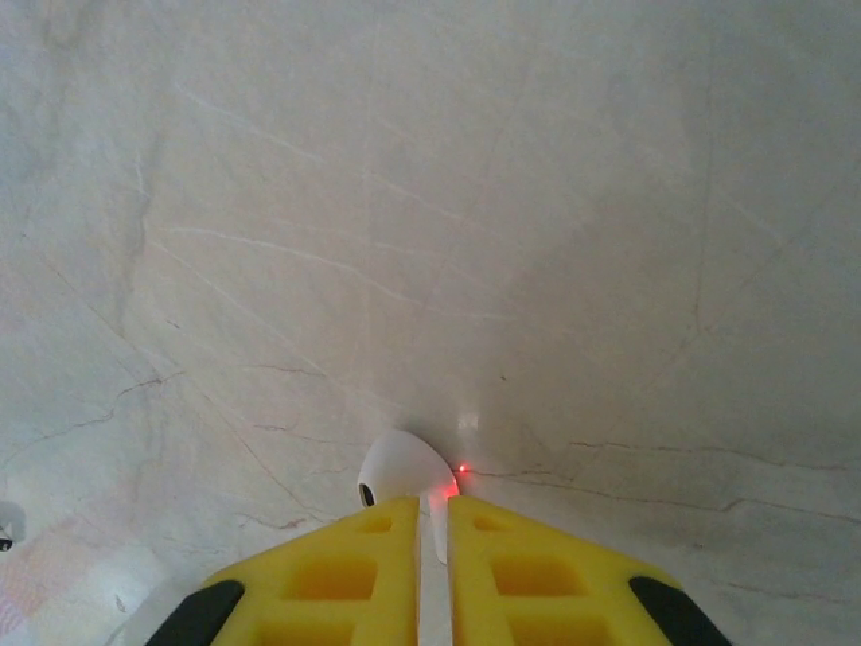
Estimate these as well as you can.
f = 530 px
Along its own axes, the gripper should go toward the white earbud by 0.006m left and 0.004m up.
Looking down the gripper's axis, the fingertips are behind the white earbud by 0.010m.
